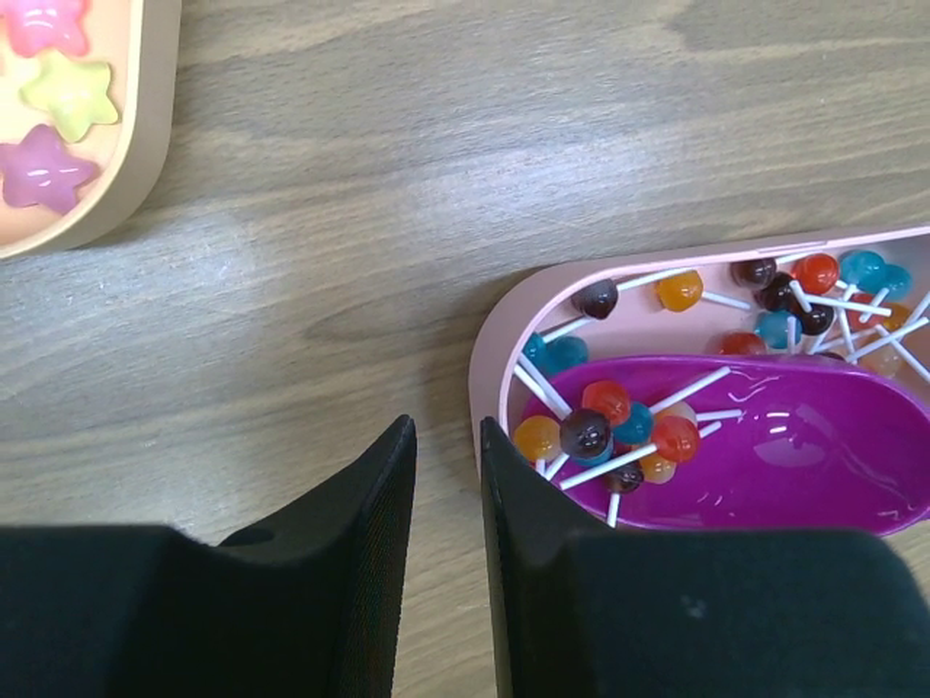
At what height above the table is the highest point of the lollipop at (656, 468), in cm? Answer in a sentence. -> Measured up from the table, the highest point of the lollipop at (656, 468) is at 3.8cm.
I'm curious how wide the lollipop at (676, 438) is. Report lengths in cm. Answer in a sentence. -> To grasp the lollipop at (676, 438), the gripper must open about 1.4cm.
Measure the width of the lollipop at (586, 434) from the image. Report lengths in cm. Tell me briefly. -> For the lollipop at (586, 434), the width is 1.4cm.
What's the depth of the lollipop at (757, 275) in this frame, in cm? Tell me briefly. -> From the lens, the lollipop at (757, 275) is about 19.9cm away.
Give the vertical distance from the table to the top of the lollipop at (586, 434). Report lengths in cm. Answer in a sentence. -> The top of the lollipop at (586, 434) is 4.1cm above the table.
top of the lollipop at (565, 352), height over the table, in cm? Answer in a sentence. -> Measured up from the table, the highest point of the lollipop at (565, 352) is at 1.6cm.
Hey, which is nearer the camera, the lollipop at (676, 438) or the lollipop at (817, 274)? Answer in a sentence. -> Between the lollipop at (676, 438) and the lollipop at (817, 274), the one more in the foreground is the lollipop at (676, 438).
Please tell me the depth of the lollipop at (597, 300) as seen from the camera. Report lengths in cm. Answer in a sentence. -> The range from the camera to the lollipop at (597, 300) is 18.4cm.
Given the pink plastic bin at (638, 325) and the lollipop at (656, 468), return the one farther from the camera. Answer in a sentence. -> Of the pink plastic bin at (638, 325) and the lollipop at (656, 468), the more distant from the viewpoint is the pink plastic bin.
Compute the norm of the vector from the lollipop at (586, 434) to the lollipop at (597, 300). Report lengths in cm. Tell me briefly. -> Straight-line distance, the lollipop at (586, 434) to the lollipop at (597, 300): 4.6cm.
